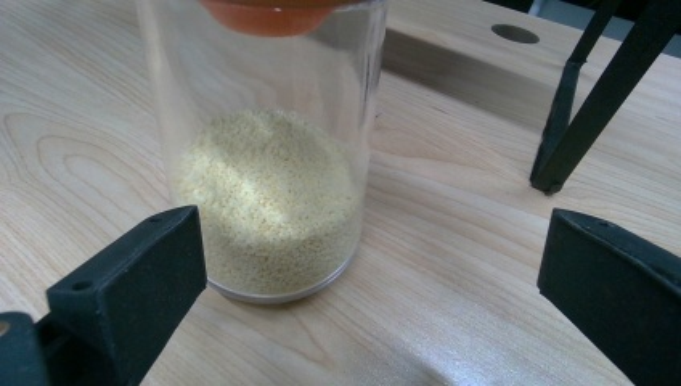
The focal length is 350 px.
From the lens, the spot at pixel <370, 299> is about 152 mm away.
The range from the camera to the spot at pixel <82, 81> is 233 mm.
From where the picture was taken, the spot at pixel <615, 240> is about 75 mm away.
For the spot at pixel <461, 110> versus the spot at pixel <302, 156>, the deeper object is the spot at pixel <461, 110>.
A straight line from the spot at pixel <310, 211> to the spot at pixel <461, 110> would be 198 mm long.
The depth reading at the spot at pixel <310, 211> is 114 mm.
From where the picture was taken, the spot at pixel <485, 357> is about 141 mm away.
